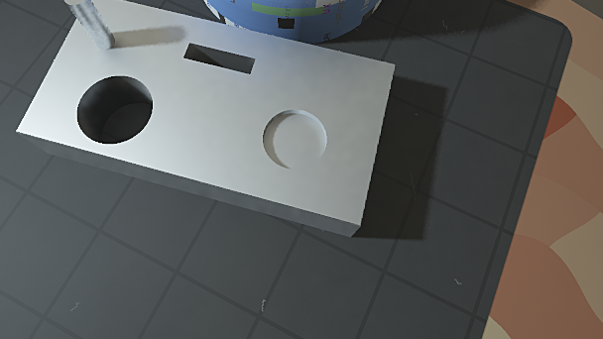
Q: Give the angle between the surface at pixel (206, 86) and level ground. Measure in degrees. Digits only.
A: 0
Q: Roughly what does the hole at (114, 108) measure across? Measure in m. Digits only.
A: 0.045
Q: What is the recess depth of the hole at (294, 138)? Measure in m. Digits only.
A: 0.005
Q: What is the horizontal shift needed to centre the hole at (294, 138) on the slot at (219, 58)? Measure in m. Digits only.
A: 0.070
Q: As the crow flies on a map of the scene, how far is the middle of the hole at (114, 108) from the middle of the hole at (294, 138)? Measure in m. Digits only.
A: 0.108
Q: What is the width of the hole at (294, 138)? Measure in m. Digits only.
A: 0.037
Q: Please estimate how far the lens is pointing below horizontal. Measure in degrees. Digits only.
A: 73
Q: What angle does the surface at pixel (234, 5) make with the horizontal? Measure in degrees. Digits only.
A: 87
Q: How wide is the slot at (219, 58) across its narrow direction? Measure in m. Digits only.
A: 0.011
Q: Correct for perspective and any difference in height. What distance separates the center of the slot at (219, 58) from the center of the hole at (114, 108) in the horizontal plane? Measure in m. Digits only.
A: 0.069
